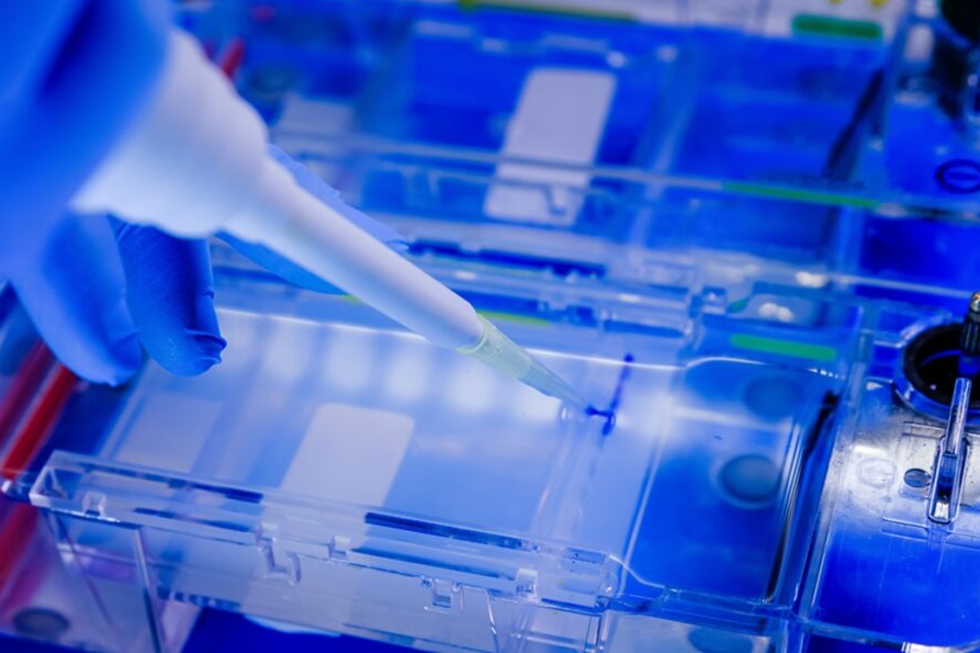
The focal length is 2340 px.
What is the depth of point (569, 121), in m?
0.72
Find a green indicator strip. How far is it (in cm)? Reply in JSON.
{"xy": [543, 9], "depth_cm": 75.3}
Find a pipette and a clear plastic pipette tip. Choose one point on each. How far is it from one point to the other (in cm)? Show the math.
Pipette: at (277, 212), depth ≈ 44.3 cm
Clear plastic pipette tip: at (519, 364), depth ≈ 57.0 cm
Difference in the image plane ≈ 5.9 cm
Depth difference = 57.0 - 44.3 = 12.7 cm
Total distance = sqrt(difference in the image plane^2 + depth difference^2) = sqrt(5.9^2 + 12.7^2) = 14.0 cm
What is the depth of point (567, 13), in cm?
75.1
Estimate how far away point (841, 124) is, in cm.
71.2
